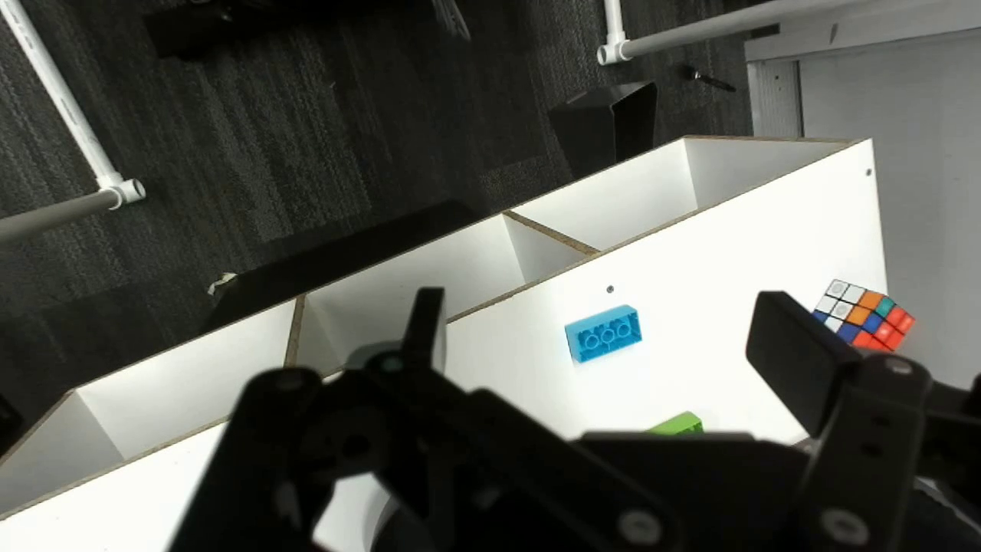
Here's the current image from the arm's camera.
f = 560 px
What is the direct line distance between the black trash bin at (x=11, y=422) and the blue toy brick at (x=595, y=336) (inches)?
50.3 inches
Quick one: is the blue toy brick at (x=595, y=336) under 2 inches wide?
yep
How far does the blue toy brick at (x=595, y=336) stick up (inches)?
0.7 inches
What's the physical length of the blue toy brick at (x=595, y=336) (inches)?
2.8 inches
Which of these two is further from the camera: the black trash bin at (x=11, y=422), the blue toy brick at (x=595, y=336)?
the black trash bin
